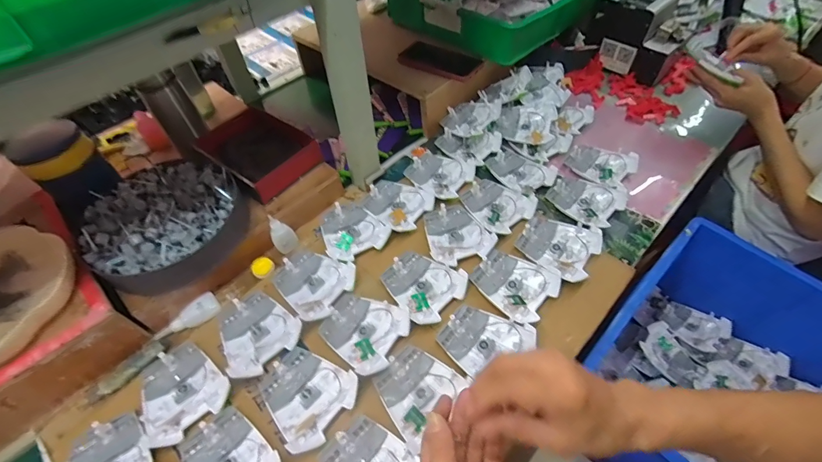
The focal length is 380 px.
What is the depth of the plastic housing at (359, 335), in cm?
50.6
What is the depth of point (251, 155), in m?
0.623
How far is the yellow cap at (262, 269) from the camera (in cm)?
58.8
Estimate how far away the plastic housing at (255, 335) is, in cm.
51.4
